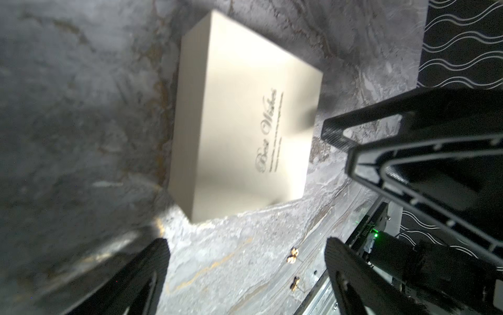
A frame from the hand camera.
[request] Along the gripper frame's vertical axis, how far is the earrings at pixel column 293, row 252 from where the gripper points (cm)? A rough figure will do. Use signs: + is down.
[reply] 10
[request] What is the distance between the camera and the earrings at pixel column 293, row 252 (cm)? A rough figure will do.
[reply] 20
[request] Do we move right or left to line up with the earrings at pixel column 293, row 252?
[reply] right
